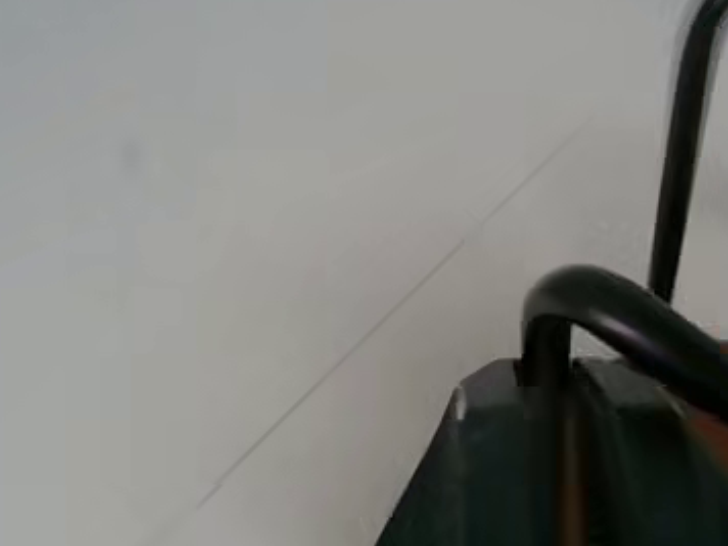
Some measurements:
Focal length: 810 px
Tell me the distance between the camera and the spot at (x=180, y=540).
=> 22.8 centimetres.
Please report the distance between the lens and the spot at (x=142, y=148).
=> 35.2 centimetres.
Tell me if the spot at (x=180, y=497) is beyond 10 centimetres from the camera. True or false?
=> True.
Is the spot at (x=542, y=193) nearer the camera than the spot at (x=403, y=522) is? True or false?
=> False.
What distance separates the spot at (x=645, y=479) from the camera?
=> 6.3 centimetres.
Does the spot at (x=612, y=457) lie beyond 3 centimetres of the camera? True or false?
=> True.
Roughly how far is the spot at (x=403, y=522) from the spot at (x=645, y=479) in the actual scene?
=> 2.1 centimetres.
